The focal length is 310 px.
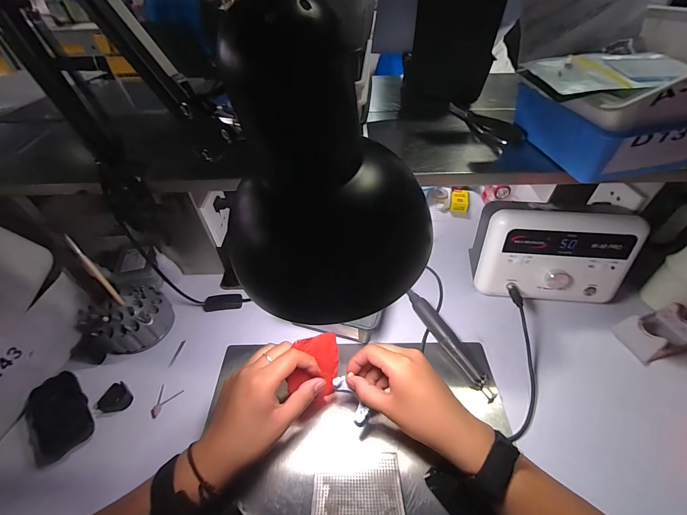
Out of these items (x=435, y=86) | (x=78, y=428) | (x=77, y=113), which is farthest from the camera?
(x=435, y=86)

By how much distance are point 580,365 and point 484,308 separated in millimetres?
149

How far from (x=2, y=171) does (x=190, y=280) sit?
0.573 m

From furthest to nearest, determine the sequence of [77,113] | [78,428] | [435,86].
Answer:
[435,86], [78,428], [77,113]

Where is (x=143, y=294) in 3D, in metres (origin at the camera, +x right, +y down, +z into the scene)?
(-0.310, 0.057, 0.479)

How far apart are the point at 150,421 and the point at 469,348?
464 mm

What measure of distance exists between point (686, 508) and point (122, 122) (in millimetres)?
739

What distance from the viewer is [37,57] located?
0.875ft

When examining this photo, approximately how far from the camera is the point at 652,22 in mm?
365

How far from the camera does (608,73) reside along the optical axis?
30.6cm

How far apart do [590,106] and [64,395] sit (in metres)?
0.722

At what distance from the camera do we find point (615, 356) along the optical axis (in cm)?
45.9

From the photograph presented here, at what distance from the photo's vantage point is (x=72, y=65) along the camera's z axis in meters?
0.281

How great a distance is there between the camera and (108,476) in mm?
389

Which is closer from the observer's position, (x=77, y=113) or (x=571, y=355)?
(x=77, y=113)

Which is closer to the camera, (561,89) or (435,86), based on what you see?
(561,89)

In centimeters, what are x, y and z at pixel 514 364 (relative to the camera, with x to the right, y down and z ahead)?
(25.0, 15.6, 45.2)

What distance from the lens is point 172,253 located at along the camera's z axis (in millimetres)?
562

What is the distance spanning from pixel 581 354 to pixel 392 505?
35.3 centimetres

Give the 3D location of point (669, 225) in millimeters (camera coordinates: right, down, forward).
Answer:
(483, -47, 457)

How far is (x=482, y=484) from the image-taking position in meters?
0.303

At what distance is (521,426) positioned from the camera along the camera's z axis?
396 millimetres

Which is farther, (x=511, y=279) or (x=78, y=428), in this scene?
(x=511, y=279)
